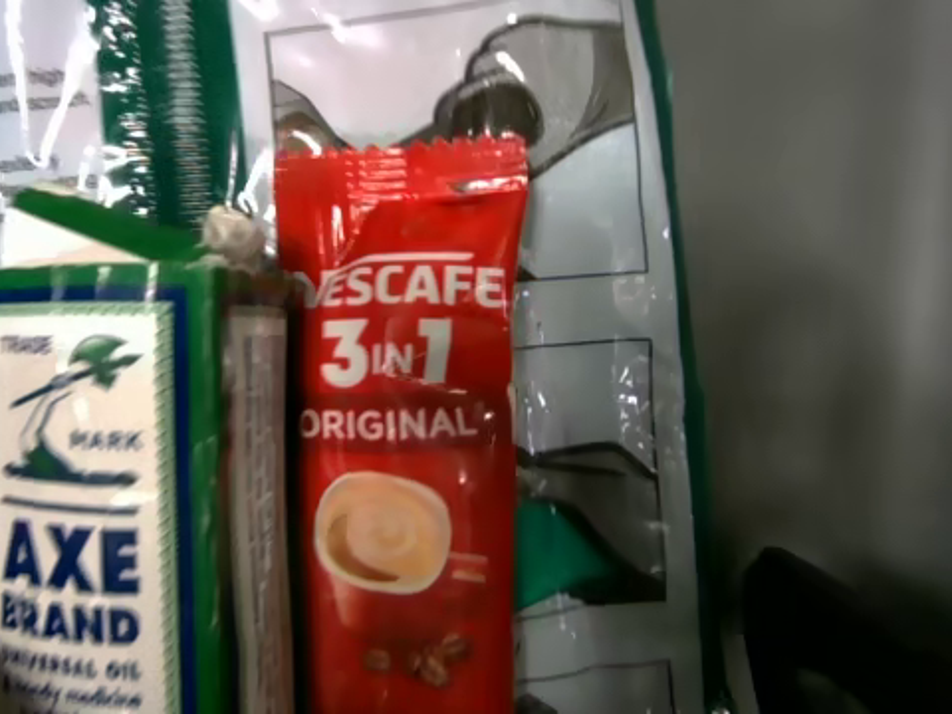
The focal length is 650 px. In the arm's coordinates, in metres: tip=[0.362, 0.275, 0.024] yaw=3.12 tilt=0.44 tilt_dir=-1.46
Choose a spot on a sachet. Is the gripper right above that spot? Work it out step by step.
Sachet: at (405, 415)
Where the gripper would land: (409, 586)
Gap right in the picture ≈ 0.000 m
Gap up in the picture ≈ 0.027 m
Picture right, in the arm's axes = (cos(yaw), sin(yaw)) = (cos(3.12), sin(3.12)) = (-1.000, 0.022)
Picture up, in the arm's axes = (-sin(yaw), cos(yaw)) = (-0.022, -1.000)
Move = gap right × picture right + gap up × picture up = 0.000 × (-1.000, 0.022) + 0.027 × (-0.022, -1.000) = (-0.001, -0.027) m
New position = tip + move = (0.362, 0.275) + (-0.001, -0.027) = (0.361, 0.248) m
Distance to move = √((-0.001)² + (-0.027)²) = 0.027 m
Lined up (within 0.02 m)? 0.027 ≥ 0.02, so no
